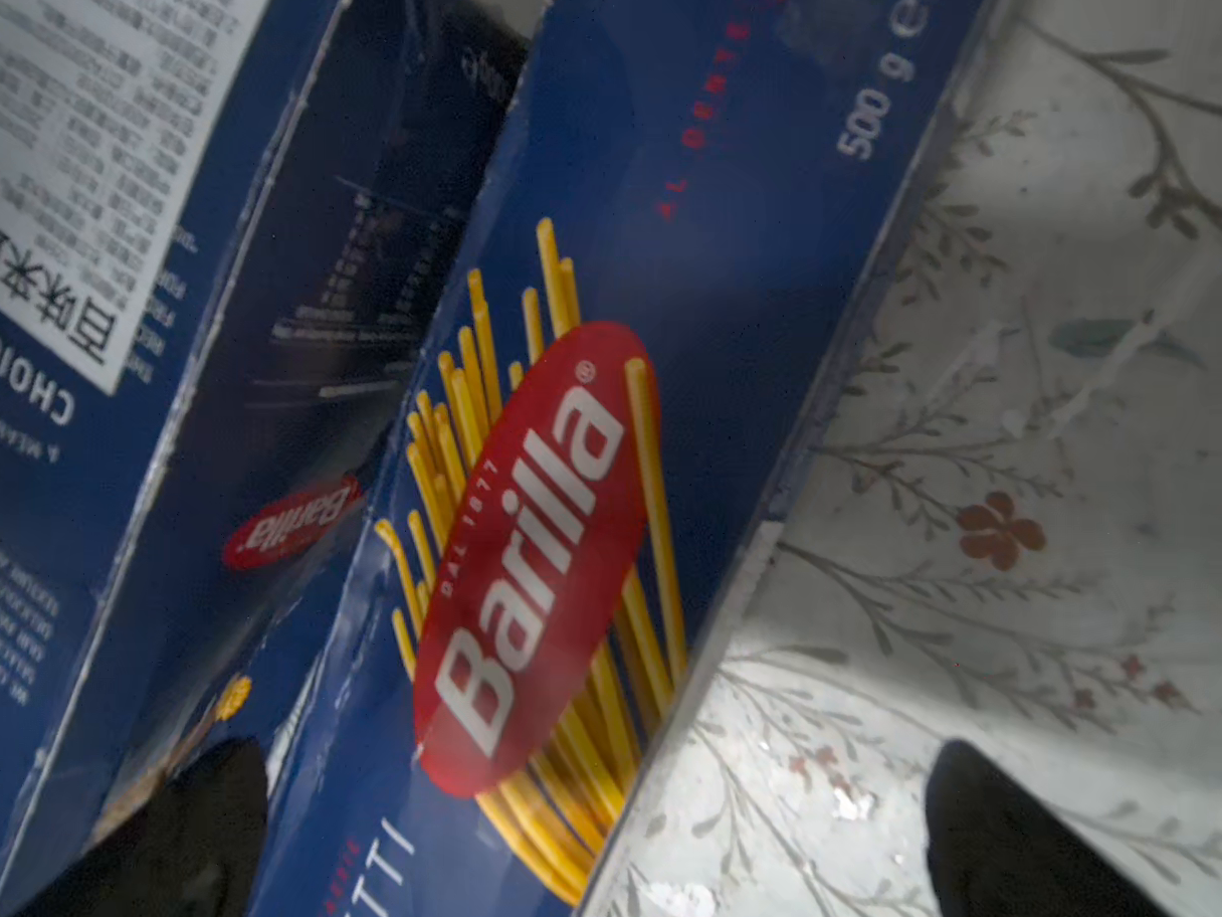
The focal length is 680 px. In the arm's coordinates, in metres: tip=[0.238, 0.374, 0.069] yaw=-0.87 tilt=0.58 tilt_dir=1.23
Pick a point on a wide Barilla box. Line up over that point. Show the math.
Wide Barilla box: at (761, 34)
Going straight down, the gripper lands at: (627, 715)
Offset right in the image ≈ 0.023 m
Offset up in the image ≈ 0.102 m
Image right, in the arm's axes = (cos(yaw), sin(yaw)) = (cos(-0.87), sin(-0.87)) = (0.645, -0.764)
Image up, in the arm's axes = (-sin(yaw), cos(yaw)) = (0.764, 0.645)
Move = offset right × image right + offset up × image up = 0.023 × (0.645, -0.764) + 0.102 × (0.764, 0.645) = (0.093, 0.048) m
Target = tip + move = (0.238, 0.374) + (0.093, 0.048) = (0.331, 0.422) m
Distance to move = √(0.093² + 0.048²) = 0.105 m
Lined up already (within 0.02 m)? 0.105 ≥ 0.02, so no
